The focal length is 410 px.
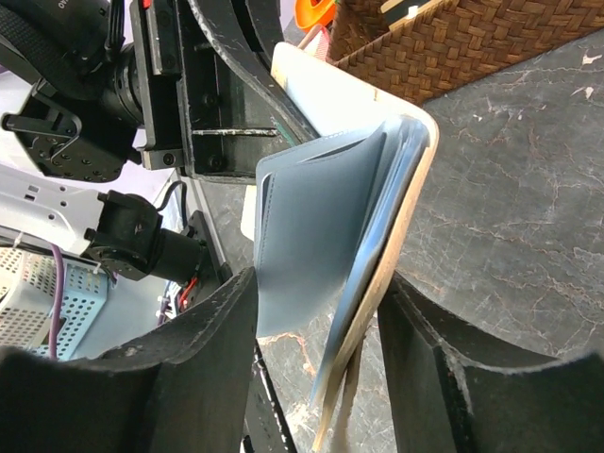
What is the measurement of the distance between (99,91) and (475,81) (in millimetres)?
272

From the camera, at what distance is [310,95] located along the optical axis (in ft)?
0.55

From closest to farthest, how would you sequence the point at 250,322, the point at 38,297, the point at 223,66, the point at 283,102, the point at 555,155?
the point at 250,322 < the point at 283,102 < the point at 223,66 < the point at 555,155 < the point at 38,297

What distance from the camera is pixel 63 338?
0.80 meters

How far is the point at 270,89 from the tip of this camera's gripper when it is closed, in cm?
8.1

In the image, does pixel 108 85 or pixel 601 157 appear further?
pixel 108 85

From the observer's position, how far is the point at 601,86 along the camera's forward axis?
241 mm

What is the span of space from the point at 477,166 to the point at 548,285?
10.2 cm

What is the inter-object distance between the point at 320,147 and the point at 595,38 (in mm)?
252

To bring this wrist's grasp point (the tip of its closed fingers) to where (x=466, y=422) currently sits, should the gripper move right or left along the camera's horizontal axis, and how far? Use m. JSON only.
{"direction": "right", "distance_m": 0.017}

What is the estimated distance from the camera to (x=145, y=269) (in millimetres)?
498

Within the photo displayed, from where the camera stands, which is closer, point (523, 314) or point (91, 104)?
point (523, 314)

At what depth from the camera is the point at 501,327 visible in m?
0.24

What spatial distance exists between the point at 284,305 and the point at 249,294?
0.02 metres

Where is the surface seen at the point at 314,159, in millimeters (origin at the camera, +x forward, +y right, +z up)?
(116, 4, 19)

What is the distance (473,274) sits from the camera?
0.858ft

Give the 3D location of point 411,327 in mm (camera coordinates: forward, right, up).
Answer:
(89, 24, -22)

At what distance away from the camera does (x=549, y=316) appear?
21.9 cm

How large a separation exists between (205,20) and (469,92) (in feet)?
0.74

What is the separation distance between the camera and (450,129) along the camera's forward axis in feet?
1.05

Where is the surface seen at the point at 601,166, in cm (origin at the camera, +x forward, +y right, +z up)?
(22.5, 17.3, 3.5)

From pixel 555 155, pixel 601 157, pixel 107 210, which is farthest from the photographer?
pixel 107 210

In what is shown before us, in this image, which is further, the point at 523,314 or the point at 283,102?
the point at 523,314

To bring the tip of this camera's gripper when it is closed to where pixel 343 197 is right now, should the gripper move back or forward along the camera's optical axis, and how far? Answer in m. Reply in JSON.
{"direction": "back", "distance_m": 0.026}

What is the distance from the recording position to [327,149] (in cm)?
11.6

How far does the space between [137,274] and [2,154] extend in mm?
223

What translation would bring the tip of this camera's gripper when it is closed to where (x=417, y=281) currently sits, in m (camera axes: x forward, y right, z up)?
(0.143, 0.078, -0.023)
